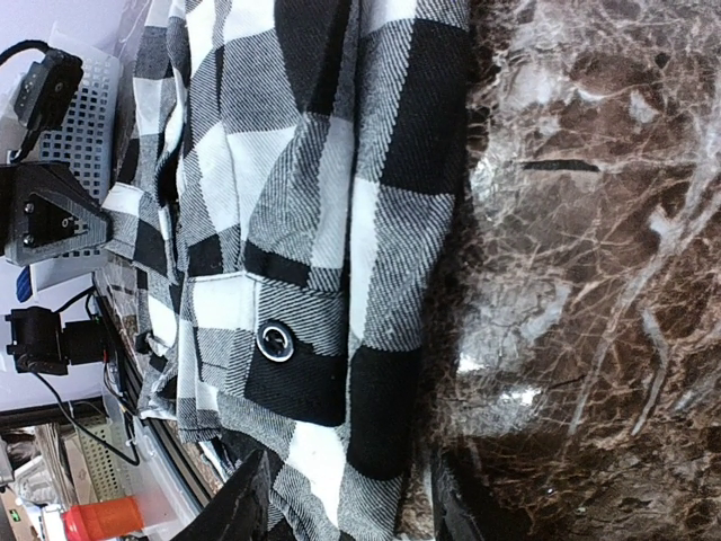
the on-screen vertical direction for getting the cloth at pixel (282, 197) to the dark button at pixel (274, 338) is down
With respect to the cloth at pixel (282, 197), the fingertips show up on the right side of the frame.
In the image, the sideways direction away from the dark button for the gripper is right.
